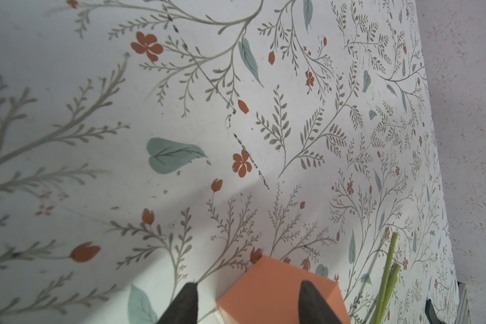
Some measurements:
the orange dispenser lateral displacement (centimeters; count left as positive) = -0.3
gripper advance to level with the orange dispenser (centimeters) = 0.7
